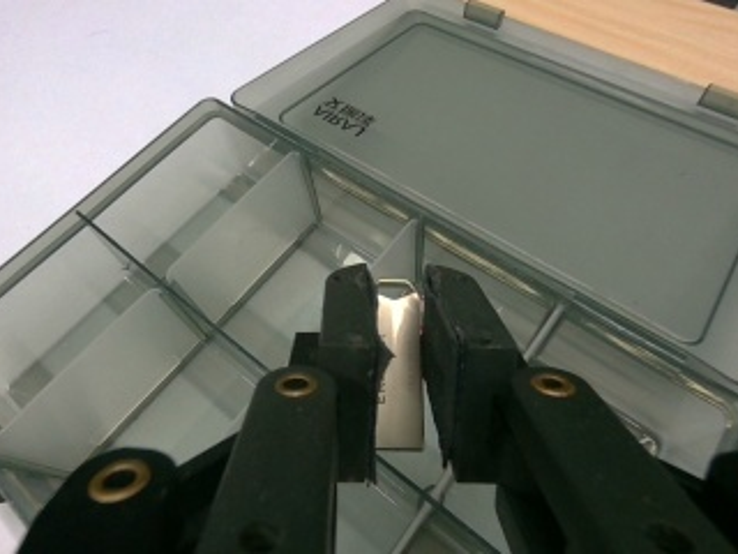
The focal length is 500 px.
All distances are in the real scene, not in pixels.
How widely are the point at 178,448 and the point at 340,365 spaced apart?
0.384 feet

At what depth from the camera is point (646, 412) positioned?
15.9cm

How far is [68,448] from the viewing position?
15.0cm

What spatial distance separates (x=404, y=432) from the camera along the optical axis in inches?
3.52

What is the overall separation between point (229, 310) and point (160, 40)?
0.597 ft

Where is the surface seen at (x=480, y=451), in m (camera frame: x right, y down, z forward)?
(0.017, 0.027, 0.077)

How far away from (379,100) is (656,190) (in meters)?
0.119

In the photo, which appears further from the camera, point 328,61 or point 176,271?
point 328,61

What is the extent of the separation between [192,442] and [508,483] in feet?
0.407

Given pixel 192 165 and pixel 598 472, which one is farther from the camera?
pixel 192 165

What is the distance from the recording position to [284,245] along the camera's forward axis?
19.3 centimetres

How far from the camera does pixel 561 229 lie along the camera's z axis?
0.610 ft

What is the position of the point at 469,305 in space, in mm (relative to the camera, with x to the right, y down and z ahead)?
(17, 5, 85)

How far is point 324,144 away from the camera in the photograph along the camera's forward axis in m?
0.205

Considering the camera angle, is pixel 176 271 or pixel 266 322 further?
pixel 266 322

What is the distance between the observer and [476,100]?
22.5 centimetres

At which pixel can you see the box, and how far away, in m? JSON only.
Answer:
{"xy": [5, 305], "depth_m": 0.159}

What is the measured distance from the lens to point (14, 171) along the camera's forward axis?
9.16 inches
